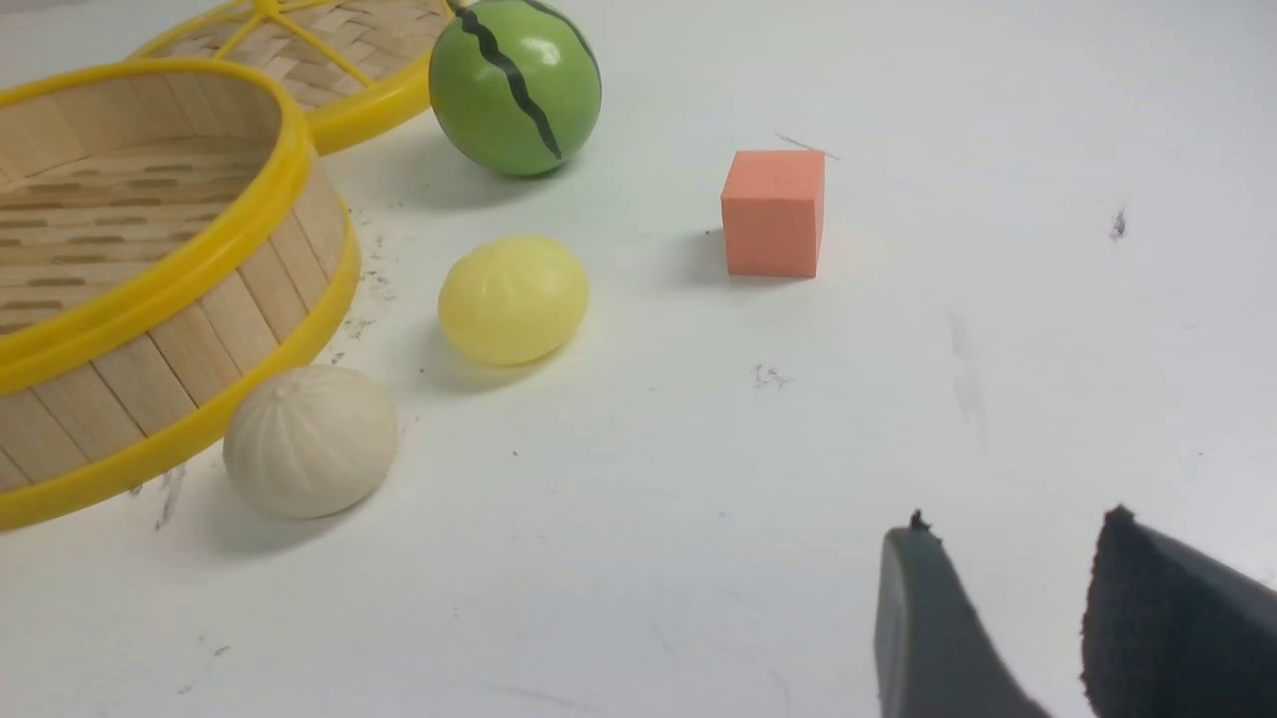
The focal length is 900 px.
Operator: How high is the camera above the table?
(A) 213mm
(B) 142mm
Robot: A
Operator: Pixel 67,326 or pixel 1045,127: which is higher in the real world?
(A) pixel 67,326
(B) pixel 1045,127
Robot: A
